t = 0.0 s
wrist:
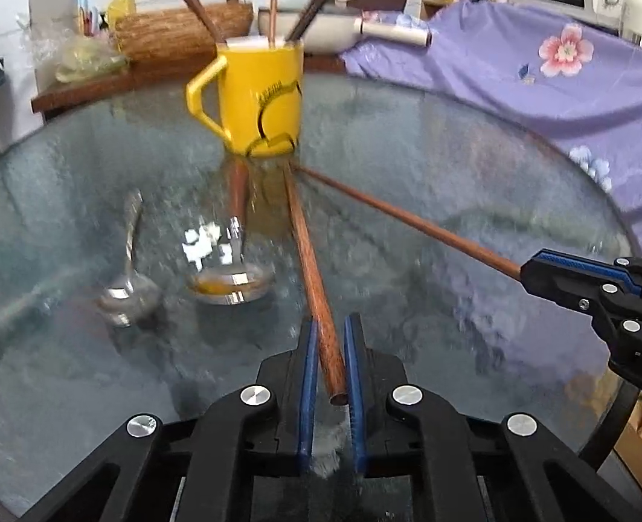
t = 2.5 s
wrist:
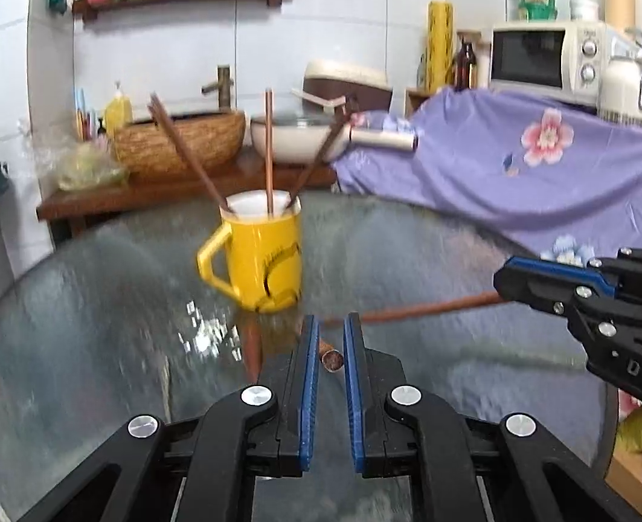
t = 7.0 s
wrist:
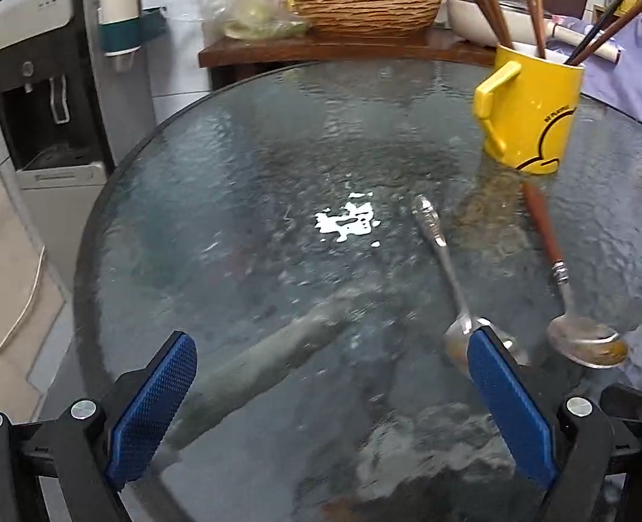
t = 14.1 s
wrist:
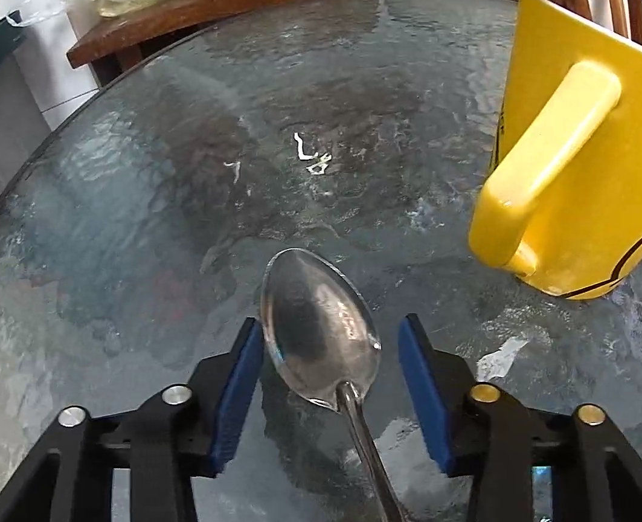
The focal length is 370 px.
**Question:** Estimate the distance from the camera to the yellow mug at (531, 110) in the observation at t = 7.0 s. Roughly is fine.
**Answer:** Approx. 25 cm.

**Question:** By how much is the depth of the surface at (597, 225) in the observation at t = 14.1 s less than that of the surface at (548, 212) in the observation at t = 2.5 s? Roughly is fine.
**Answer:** 61 cm.

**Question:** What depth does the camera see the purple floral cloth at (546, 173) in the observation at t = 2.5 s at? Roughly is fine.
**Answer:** Approx. 78 cm.

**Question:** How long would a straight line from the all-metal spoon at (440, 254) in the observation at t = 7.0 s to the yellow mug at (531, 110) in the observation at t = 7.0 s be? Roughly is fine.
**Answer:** Approx. 16 cm.

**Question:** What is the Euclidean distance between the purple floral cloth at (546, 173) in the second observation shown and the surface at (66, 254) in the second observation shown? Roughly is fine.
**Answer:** Approx. 103 cm.

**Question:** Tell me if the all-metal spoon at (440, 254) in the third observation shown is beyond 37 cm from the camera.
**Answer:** No.

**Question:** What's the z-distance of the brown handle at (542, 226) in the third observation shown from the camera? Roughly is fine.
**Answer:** Approx. 22 cm.

